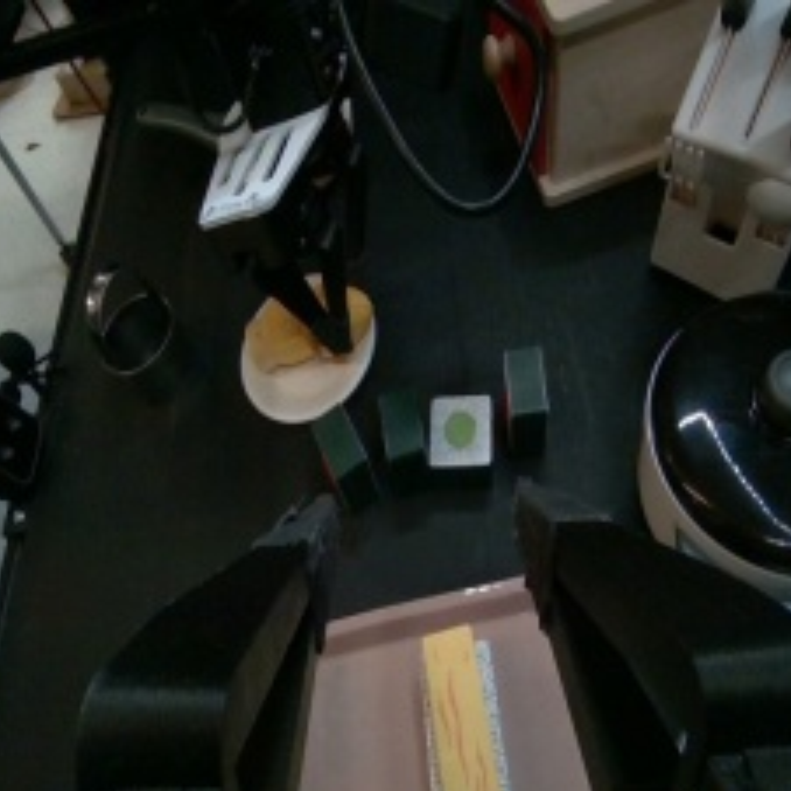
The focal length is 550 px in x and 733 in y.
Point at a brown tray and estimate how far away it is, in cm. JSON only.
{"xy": [355, 754], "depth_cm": 28.6}
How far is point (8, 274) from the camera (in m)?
1.609
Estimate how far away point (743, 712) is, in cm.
7.1
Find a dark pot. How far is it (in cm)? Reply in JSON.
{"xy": [775, 404], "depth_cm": 23.5}
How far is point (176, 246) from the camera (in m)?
0.473
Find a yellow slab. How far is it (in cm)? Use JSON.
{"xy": [470, 743], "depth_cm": 24.6}
